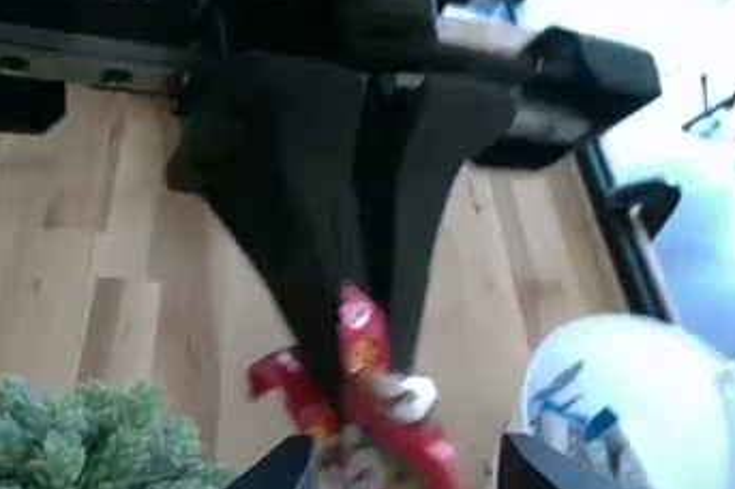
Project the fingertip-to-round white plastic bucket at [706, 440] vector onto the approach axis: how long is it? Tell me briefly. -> Looks like 25.8 centimetres.
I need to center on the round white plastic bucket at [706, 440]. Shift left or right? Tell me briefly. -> Easy: right.
